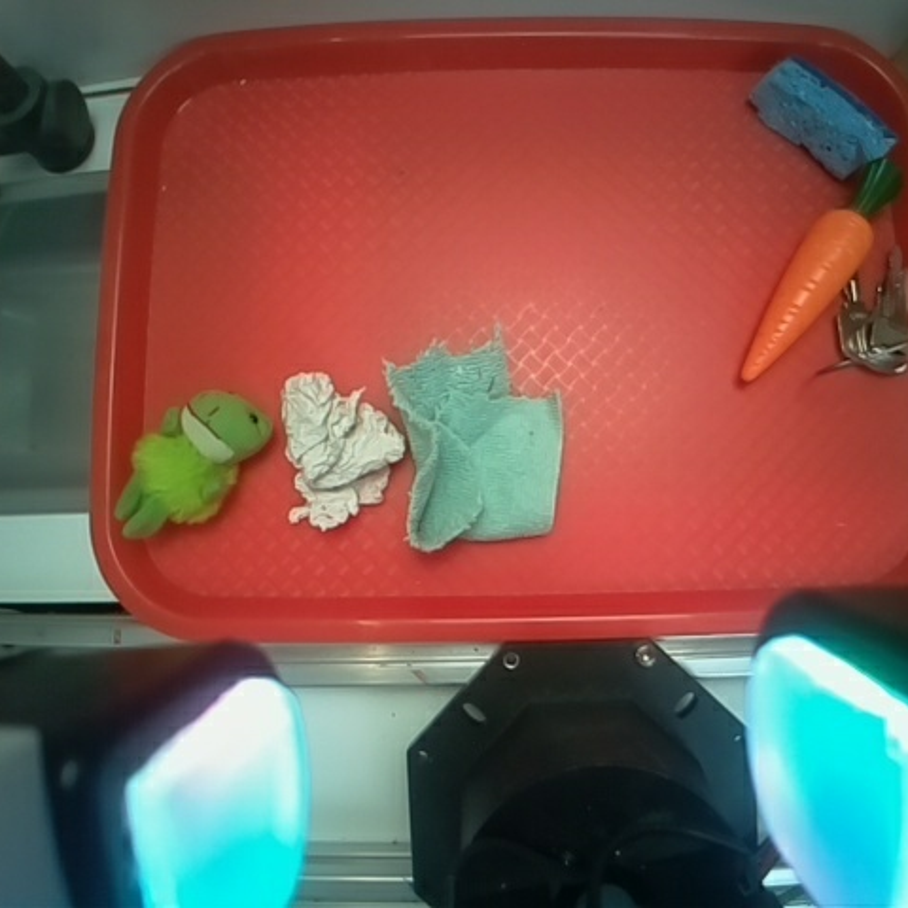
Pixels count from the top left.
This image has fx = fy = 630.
The photo places the silver keys at <878, 330> at a depth of 29.8 centimetres.
To grasp the carrot at <808, 294>, the gripper must open about 2.7 centimetres.
In the real world, the longest dimension of the carrot at <808, 294> is about 12.4 centimetres.
Measured point to point, the carrot at <808, 294> and the silver keys at <878, 330> are 4.4 centimetres apart.
